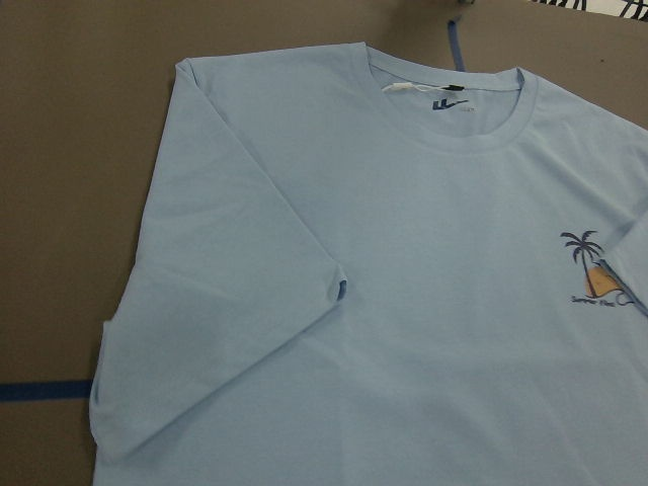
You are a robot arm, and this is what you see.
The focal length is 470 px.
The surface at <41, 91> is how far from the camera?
around 33.7 cm
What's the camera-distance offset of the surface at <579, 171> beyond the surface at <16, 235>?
around 14.7 cm
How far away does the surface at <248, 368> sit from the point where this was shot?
around 29.1 cm
